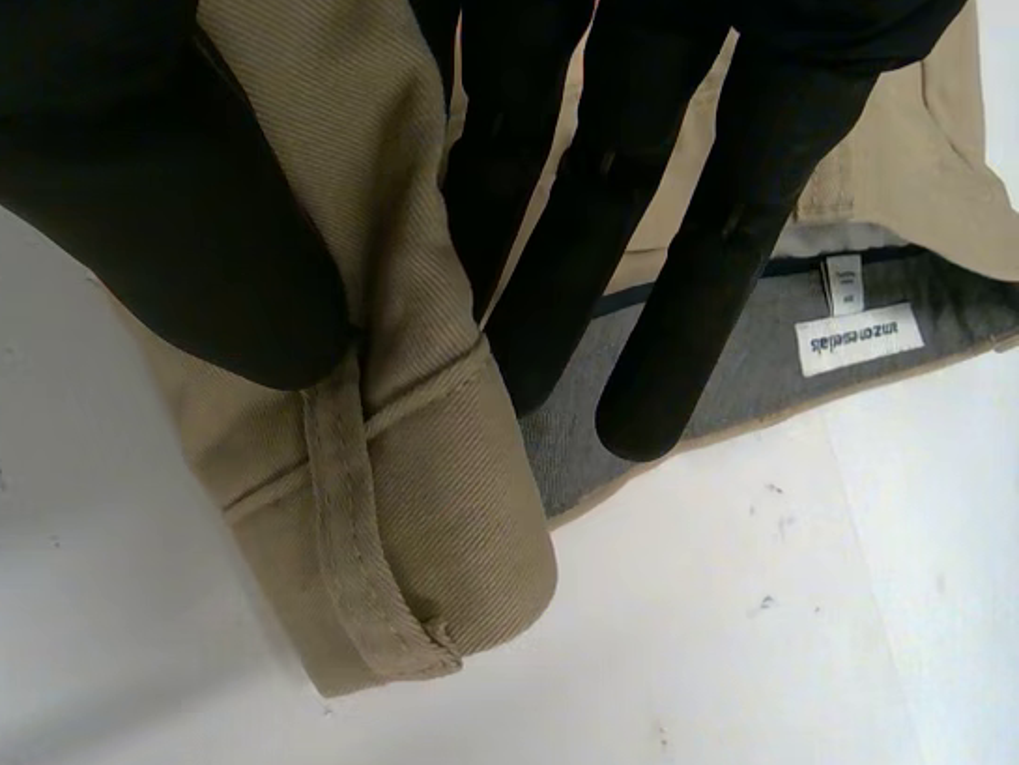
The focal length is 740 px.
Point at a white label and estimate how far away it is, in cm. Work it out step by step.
Pixel: (842, 341)
Edge pixels: (852, 314), (864, 361)
Apparent span = √((864 − 852)² + (361 − 314)²) = 49 px
True span ≈ 1.7 cm
Depth = focal length × true span ÷ apparent span = 740 × 1.7 ÷ 49 = 25.7 cm
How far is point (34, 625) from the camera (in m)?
0.126
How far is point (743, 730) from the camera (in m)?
0.206
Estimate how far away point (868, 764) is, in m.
0.231
